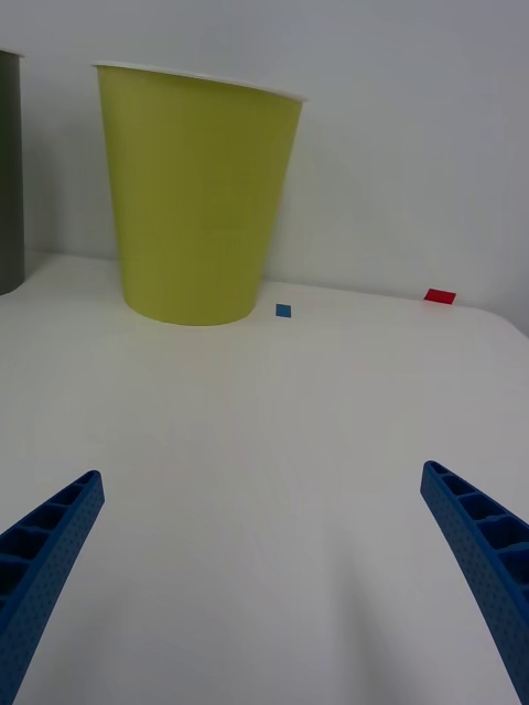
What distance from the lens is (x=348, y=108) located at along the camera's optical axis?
0.516 meters

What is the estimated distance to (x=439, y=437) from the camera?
0.350 meters

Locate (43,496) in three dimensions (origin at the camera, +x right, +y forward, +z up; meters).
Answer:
(-0.126, 0.247, -0.082)

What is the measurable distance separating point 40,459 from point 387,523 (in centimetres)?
22.1

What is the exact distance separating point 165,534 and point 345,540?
10.3 centimetres

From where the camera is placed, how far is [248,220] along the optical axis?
42.1 cm

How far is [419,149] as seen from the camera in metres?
0.540

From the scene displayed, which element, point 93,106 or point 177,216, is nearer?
point 177,216

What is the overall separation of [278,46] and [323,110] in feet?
0.277

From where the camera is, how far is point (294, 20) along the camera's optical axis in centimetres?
47.1

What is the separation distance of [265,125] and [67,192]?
32.4 cm

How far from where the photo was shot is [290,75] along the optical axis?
0.498m

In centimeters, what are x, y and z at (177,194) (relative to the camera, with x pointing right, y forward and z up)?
(-7.6, 38.5, 14.2)

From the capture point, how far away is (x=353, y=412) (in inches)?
14.34

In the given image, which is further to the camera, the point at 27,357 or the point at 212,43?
the point at 212,43

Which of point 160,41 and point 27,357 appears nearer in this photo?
point 27,357

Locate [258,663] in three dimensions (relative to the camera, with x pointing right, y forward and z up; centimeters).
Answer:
(-0.2, 18.7, -13.6)

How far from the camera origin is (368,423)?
35.3cm

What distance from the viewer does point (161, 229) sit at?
406 mm

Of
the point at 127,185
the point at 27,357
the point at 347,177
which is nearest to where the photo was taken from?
the point at 27,357

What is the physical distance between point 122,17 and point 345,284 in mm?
420

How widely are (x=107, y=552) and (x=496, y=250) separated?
0.618 meters

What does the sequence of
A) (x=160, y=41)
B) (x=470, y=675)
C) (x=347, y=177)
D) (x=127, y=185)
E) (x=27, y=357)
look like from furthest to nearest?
(x=347, y=177) → (x=160, y=41) → (x=127, y=185) → (x=27, y=357) → (x=470, y=675)
